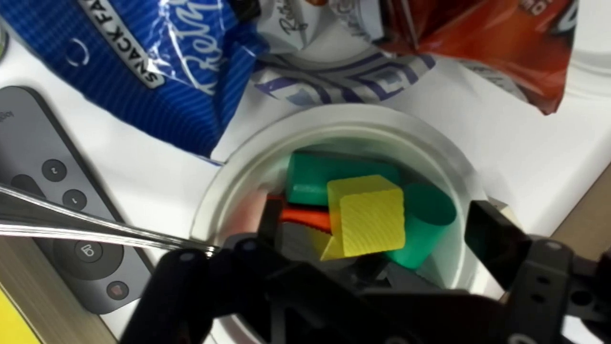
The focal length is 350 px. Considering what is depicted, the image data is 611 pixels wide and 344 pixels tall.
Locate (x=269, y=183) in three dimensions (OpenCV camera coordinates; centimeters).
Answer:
(-2.2, 0.6, 20.7)

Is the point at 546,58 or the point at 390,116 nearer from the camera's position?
the point at 546,58

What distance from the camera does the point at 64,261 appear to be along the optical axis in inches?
8.28

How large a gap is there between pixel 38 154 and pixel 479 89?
26.7 cm

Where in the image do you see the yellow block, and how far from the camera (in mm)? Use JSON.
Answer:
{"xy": [373, 222], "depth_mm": 162}

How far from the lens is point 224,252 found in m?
0.12

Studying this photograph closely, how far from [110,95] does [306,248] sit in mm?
118

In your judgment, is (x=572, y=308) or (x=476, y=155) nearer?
(x=572, y=308)

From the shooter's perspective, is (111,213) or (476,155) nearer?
(111,213)

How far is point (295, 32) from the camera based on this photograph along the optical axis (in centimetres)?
15.8

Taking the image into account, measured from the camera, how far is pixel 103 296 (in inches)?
8.60

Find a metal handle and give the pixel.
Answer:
[95,231]

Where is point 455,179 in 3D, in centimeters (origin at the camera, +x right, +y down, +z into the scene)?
(7.5, 0.3, 17.8)

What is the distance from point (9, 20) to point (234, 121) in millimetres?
120

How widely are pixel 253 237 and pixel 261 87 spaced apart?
8.6 centimetres

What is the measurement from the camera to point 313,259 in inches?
7.47

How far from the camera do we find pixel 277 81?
0.573 feet

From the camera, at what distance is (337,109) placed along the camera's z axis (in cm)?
16.5

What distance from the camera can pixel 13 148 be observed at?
195 mm
